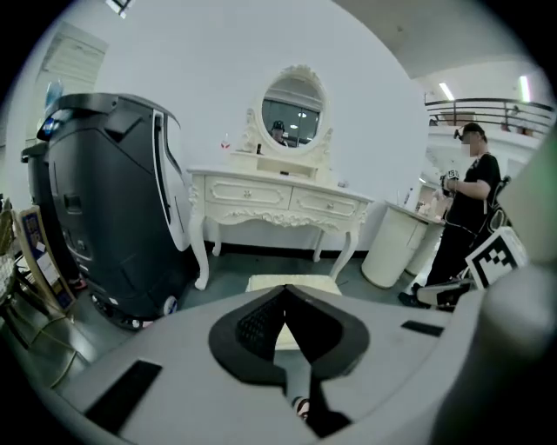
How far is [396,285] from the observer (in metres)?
1.12

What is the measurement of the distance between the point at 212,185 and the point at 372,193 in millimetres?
1373

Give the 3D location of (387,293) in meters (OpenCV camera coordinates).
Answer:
(1.082, 0.722, 1.010)

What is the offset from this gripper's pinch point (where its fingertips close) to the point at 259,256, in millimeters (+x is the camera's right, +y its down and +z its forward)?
(-207, 286, 1134)

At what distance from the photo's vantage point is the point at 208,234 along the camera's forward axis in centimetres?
110.8

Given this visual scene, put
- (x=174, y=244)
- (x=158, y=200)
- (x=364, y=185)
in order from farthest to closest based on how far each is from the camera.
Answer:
(x=364, y=185) > (x=174, y=244) > (x=158, y=200)

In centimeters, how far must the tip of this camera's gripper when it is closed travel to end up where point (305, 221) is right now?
59.8

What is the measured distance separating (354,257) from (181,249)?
1785 millimetres

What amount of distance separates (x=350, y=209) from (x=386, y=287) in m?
1.08

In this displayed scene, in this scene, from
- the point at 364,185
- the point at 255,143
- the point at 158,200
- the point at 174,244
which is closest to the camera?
the point at 158,200

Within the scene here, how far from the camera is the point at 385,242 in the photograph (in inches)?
40.87

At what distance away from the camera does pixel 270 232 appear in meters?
1.18

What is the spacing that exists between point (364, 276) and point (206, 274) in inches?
57.75

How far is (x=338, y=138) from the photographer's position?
921mm

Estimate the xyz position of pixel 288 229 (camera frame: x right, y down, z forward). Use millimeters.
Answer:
(76, 73, 1199)

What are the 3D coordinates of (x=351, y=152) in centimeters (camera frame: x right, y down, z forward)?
(60.9, -59.9, 97.4)

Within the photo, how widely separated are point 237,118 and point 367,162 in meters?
1.15

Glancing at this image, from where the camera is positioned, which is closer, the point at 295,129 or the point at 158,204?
the point at 158,204

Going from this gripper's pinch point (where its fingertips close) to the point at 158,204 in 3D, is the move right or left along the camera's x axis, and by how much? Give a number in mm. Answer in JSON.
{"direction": "left", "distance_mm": 591}

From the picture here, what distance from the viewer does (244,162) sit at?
776 mm

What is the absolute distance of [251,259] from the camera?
1191 millimetres

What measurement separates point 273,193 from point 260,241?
27.24 inches

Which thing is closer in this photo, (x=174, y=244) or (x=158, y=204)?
(x=158, y=204)

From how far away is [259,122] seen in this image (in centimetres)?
76.7

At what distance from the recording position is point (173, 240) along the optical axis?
0.63 metres

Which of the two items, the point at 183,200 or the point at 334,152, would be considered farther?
the point at 334,152

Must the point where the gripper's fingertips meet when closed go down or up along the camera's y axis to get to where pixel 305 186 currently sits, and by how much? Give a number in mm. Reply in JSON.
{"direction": "up", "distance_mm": 224}
